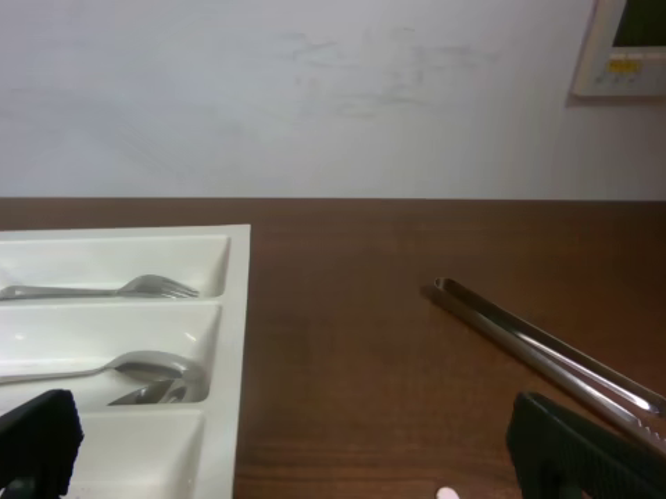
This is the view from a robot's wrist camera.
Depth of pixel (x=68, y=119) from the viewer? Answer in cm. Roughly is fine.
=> 55cm
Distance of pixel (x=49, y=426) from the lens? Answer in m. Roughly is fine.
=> 0.08m
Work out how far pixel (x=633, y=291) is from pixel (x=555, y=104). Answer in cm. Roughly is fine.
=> 26cm
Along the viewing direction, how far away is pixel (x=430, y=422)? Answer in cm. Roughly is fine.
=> 31cm
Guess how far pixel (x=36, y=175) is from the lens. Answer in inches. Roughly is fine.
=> 23in
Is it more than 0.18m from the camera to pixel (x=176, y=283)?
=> Yep
